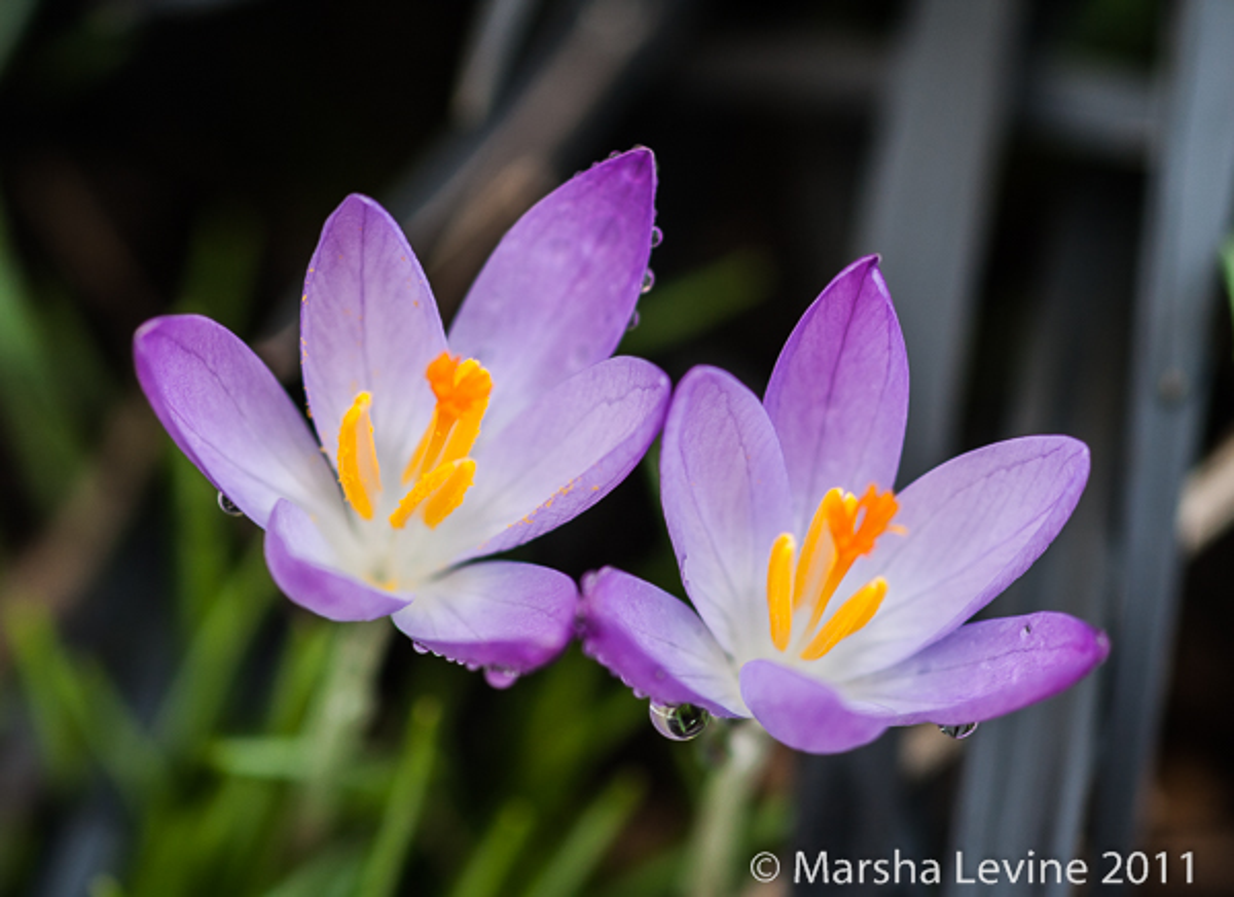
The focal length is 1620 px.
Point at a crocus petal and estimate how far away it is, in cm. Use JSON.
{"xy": [724, 505], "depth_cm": 12.8}
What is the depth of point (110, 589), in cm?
19.3
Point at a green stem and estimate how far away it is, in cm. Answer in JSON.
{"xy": [340, 716], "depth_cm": 14.1}
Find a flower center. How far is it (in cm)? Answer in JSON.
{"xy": [432, 449], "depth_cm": 13.6}
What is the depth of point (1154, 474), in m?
0.145
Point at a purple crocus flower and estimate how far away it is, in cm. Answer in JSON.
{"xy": [434, 418], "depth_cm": 13.3}
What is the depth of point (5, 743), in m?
0.180
